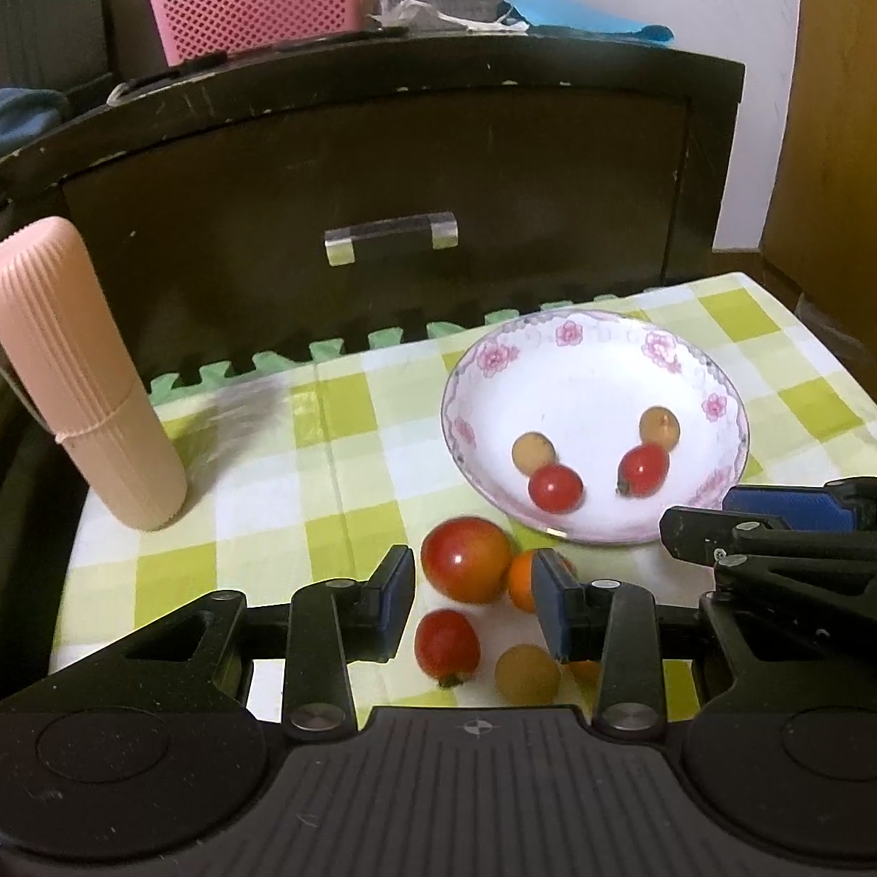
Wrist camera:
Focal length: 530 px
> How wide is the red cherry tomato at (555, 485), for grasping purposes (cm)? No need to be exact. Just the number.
3
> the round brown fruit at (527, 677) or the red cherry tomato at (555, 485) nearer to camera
round brown fruit
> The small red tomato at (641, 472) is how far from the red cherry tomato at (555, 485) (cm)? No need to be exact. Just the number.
5
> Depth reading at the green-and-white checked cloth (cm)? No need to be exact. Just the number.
32
